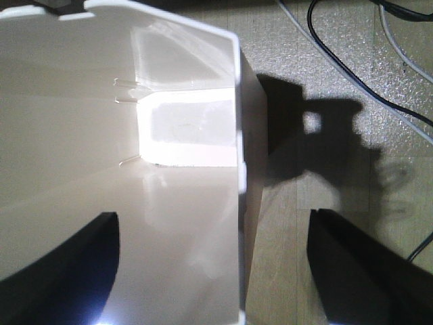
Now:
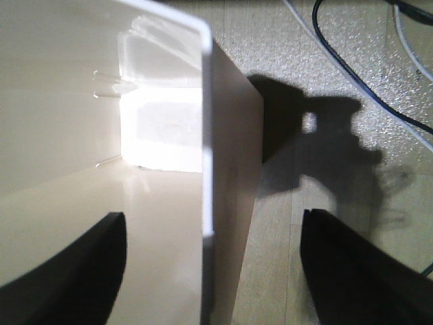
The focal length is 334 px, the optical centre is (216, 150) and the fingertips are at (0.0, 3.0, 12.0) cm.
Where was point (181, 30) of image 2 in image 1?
[211, 39]
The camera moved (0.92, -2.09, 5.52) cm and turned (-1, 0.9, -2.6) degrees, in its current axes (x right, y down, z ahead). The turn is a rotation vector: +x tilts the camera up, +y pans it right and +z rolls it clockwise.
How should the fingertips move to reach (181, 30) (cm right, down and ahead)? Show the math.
Same point in image 1: (211, 39)
Lens distortion: small
Corrected for the turn = (211, 39) rotated by (1, -0.9, 2.6) degrees = (211, 32)
Parallax in x = 211 − 181 = 30 px
Pixels from centre = 211 − 216 = -5 px
Depth = (focal length × move right − pixels from centre × move ahead) / parallax = (334 × 0.92 − (-5) × 5.52) / 30 = (307.28 − (-27.6)) / 30 = 334.88 / 30 = 11.2 cm
Right of the camera = (x − centre x) × depth / focal length = (181 − 216) × 11.2 / 334 = -1.2 cm
Down from the camera = (y − centre y) × depth / focal length = (30 − 150) × 11.2 / 334 = -4.0 cm
Offset = (right, down, depth) − fingertips = (-1.2, -4.0, 11.2) − (0.0, 3.0, 12.0) = (-1.2, -7.0, -0.8) cm
Would the fingertips close on that exact spot? no
